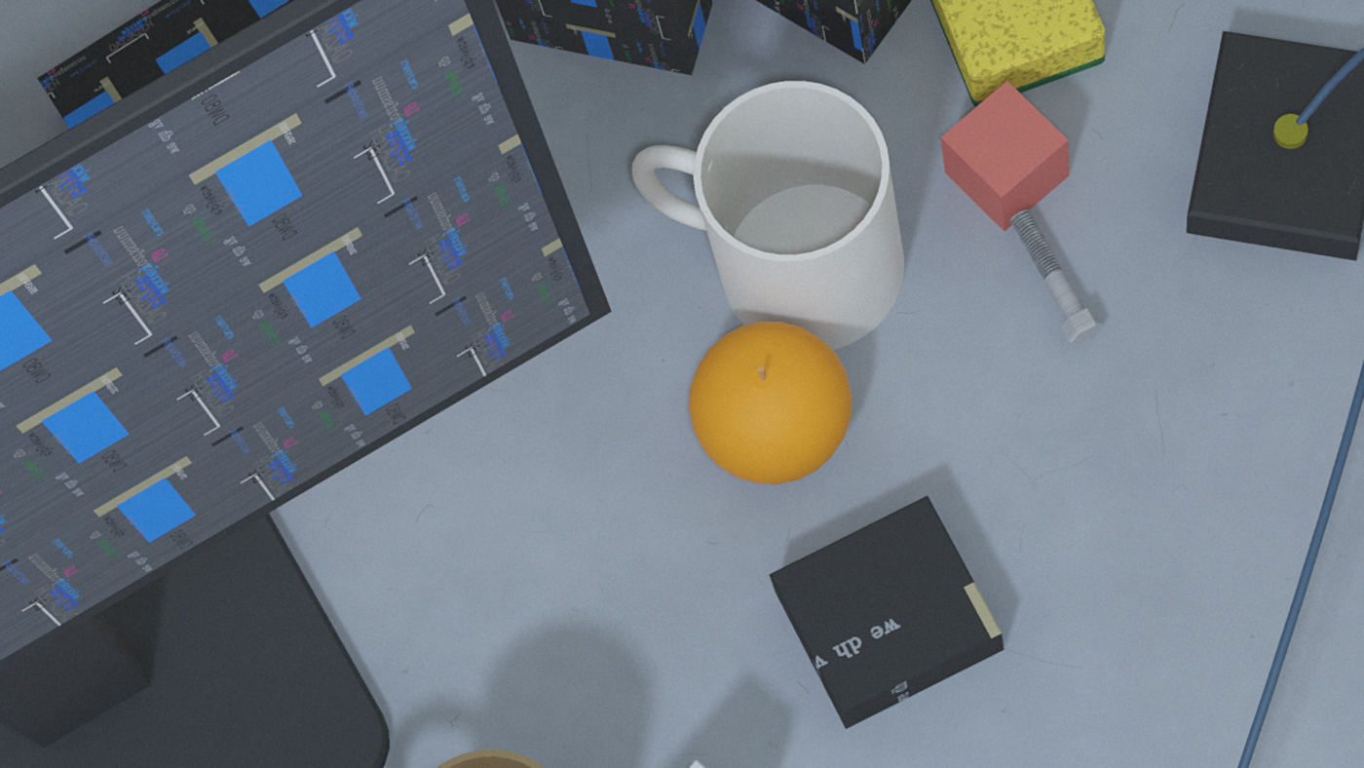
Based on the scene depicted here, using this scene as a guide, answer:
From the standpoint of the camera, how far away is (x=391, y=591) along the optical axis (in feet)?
5.09

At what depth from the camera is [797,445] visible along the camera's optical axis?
1.50 meters

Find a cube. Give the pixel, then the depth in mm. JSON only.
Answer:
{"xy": [1005, 155], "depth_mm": 1545}

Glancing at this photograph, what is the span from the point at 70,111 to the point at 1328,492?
0.62 meters

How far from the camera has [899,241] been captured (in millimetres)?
1545

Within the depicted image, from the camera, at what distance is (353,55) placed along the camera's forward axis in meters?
1.14

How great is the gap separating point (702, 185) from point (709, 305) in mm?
104

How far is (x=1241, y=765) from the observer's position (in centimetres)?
133.9

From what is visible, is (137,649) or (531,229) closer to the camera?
(531,229)

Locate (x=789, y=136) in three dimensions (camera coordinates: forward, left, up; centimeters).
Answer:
(153.9, -4.8, 11.0)

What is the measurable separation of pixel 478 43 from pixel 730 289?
0.38m

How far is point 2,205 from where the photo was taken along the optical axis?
1106 mm

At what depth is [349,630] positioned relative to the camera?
5.079ft

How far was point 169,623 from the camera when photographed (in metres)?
1.55

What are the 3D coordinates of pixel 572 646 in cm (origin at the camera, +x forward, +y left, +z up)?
(153.3, 4.9, -11.6)

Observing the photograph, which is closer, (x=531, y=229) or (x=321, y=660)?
(x=531, y=229)

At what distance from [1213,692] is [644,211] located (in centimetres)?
34.4

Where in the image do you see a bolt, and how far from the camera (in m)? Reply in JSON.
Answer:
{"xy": [1057, 282], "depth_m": 1.551}
